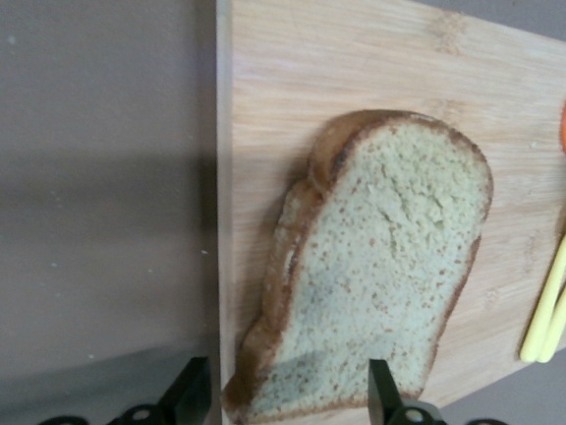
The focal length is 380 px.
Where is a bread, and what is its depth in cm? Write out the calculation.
Pixel: (378, 230)
Opposite edges: (321, 410), (417, 114)
Apparent span = √((417 - 321)² + (410 - 114)²) = 311 px
Physical span ≈ 13.8 cm
Distance = focal length · physical span / apparent span = 380 · 13.8 / 311 = 16.9 cm
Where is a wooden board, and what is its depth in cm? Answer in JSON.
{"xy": [302, 63], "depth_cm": 13.8}
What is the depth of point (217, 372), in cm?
17.9
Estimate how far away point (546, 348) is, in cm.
30.7
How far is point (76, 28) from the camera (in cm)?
11.3
